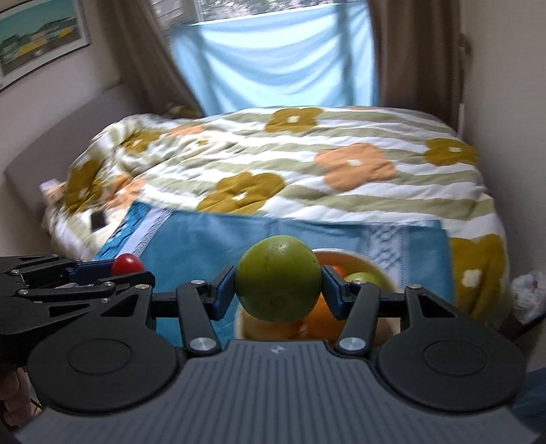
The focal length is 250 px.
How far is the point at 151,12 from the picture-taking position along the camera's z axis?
1146 mm

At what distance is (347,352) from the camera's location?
0.055 meters

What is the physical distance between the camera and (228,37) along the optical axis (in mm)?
1335

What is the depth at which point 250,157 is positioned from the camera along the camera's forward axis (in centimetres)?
101.9

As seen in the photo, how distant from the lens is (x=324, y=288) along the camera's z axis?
0.124 m

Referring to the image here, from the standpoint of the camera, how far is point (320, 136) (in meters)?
1.030

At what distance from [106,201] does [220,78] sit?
1.107 metres

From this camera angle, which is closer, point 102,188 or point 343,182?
point 343,182

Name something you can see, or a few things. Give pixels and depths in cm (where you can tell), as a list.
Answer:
- large green fruit [278,278]: 11.9 cm
- dark phone [98,220]: 89.4 cm
- bowl [362,261]: 31.4 cm
- red fruit [127,264]

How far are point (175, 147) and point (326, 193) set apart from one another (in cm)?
81.5

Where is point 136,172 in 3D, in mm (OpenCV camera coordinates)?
(-692, -192, 1117)

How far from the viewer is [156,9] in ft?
4.066

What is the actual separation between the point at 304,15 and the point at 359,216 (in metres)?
1.242

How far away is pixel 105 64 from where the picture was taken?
51.61 inches

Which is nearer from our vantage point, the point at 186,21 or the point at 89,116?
the point at 89,116

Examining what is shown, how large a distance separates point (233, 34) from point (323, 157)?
1.104 meters

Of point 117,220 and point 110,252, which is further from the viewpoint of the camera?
point 117,220

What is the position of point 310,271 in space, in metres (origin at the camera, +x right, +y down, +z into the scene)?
(0.017, 0.030, 0.123)
